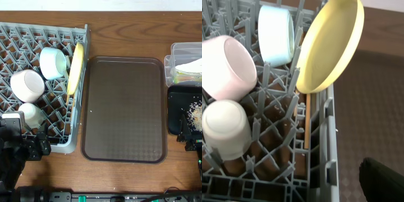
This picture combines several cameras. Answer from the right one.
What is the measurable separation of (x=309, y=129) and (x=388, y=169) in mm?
263

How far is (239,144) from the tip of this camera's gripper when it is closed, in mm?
174

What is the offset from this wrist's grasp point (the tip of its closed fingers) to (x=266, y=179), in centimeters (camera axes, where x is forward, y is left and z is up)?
(20.6, 4.8, -9.8)

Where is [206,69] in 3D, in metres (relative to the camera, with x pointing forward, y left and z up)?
(0.246, 0.139, 0.045)

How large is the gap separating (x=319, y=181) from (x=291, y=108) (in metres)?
0.12

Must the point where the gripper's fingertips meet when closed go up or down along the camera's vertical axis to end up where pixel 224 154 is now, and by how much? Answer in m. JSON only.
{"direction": "down", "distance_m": 0.043}

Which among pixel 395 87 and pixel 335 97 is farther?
pixel 395 87

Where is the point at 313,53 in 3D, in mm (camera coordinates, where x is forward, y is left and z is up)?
(395, -22, 102)

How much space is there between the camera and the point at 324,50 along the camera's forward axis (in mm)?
366

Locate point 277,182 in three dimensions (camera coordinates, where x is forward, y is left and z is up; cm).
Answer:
(29.6, 4.2, -13.4)

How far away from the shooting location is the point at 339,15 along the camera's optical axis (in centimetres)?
34.7

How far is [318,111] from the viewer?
33.3cm

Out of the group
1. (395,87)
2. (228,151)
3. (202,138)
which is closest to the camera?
(228,151)

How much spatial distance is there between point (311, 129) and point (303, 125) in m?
0.02

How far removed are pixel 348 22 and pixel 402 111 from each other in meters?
0.25

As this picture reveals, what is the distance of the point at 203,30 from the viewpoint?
416mm

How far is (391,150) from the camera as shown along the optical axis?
0.39 m

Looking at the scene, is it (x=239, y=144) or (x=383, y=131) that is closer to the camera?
(x=239, y=144)

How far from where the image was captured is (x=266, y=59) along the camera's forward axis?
323 millimetres

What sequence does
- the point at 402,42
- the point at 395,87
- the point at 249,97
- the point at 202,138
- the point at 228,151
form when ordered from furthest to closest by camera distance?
the point at 402,42, the point at 395,87, the point at 249,97, the point at 202,138, the point at 228,151

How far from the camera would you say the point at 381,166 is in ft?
0.28

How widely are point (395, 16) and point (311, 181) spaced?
61.5 centimetres

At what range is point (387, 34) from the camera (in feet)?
1.93

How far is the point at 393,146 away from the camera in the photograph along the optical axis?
0.39 meters

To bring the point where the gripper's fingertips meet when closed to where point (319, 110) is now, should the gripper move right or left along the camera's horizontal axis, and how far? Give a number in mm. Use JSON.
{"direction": "right", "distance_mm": 41}

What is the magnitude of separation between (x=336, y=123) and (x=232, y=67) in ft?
0.76

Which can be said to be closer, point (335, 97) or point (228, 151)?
point (228, 151)
